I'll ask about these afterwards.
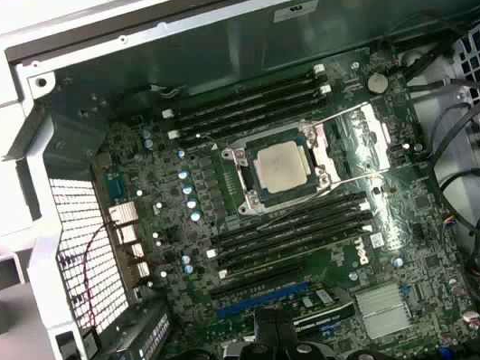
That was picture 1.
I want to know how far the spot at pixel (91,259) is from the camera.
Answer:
The range from the camera to the spot at pixel (91,259) is 262 mm.
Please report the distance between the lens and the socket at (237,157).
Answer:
Seen from the camera, the socket at (237,157) lies at a depth of 358 mm.
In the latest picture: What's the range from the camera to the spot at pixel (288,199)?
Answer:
Seen from the camera, the spot at pixel (288,199) lies at a depth of 355 mm.
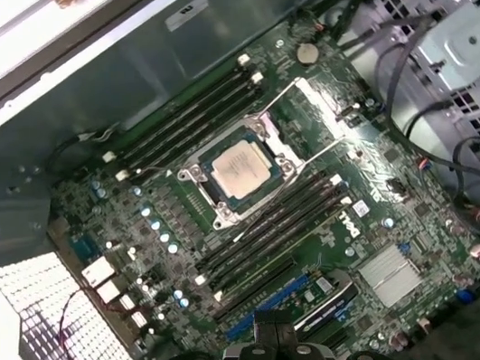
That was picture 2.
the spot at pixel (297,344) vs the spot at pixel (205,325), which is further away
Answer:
For the spot at pixel (297,344) versus the spot at pixel (205,325), the deeper object is the spot at pixel (205,325).
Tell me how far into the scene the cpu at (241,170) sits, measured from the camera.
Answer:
The camera sees the cpu at (241,170) at a depth of 323 mm.
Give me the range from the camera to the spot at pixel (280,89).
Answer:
Looking through the camera, the spot at pixel (280,89) is about 335 mm away.
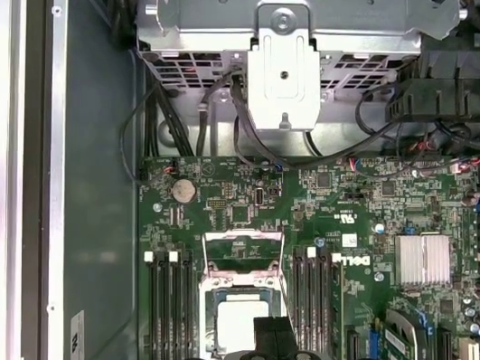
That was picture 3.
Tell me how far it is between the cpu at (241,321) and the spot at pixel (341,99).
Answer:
The distance from the cpu at (241,321) to the spot at pixel (341,99) is 220 mm.
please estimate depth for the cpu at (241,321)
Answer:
The depth at the cpu at (241,321) is 302 mm.
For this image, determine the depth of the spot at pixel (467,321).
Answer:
The depth of the spot at pixel (467,321) is 309 mm.
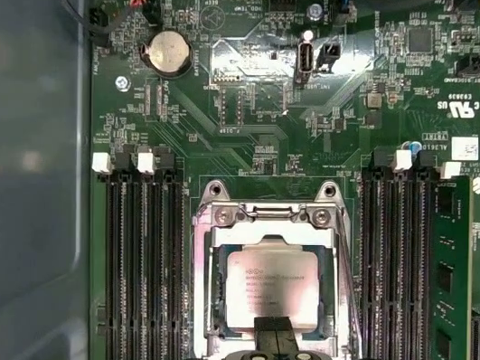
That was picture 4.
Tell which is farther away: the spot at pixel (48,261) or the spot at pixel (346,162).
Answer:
Depth comparison of the spot at pixel (48,261) and the spot at pixel (346,162): the farther is the spot at pixel (346,162).
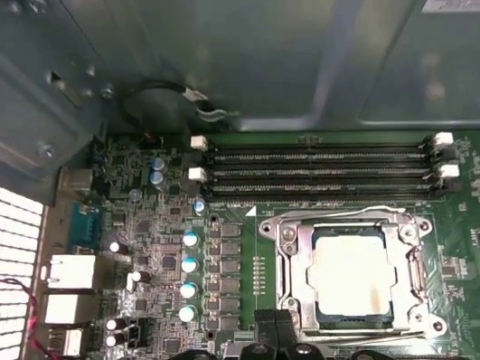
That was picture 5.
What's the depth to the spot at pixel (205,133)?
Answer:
The z-distance from the camera to the spot at pixel (205,133) is 237 mm.
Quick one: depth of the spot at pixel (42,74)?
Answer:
The z-distance from the camera to the spot at pixel (42,74) is 145 mm.
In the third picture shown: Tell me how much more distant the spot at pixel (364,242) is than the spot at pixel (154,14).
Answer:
Along the viewing axis, the spot at pixel (364,242) lies beyond the spot at pixel (154,14) by 134 mm.
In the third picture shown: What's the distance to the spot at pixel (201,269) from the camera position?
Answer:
Seen from the camera, the spot at pixel (201,269) lies at a depth of 312 mm.
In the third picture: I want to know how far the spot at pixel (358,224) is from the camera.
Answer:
The distance from the camera to the spot at pixel (358,224) comes out to 314 mm.
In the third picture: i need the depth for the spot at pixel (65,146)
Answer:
The camera sees the spot at pixel (65,146) at a depth of 170 mm.
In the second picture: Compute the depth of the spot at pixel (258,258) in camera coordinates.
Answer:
The camera sees the spot at pixel (258,258) at a depth of 325 mm.
